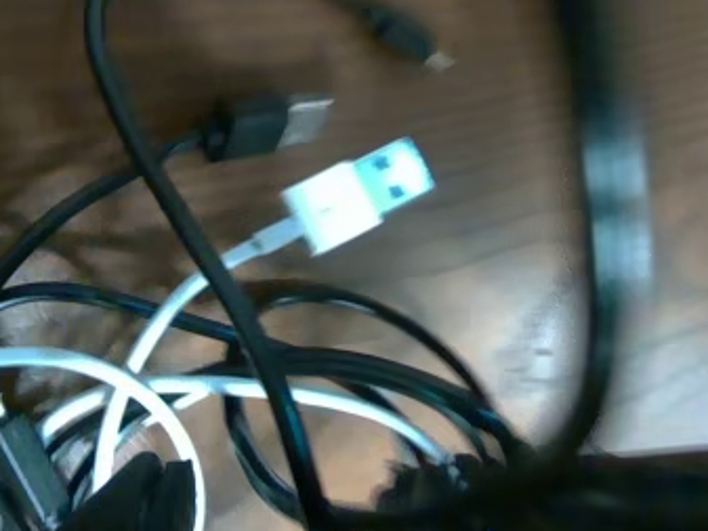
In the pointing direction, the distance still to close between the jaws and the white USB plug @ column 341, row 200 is 9 cm.
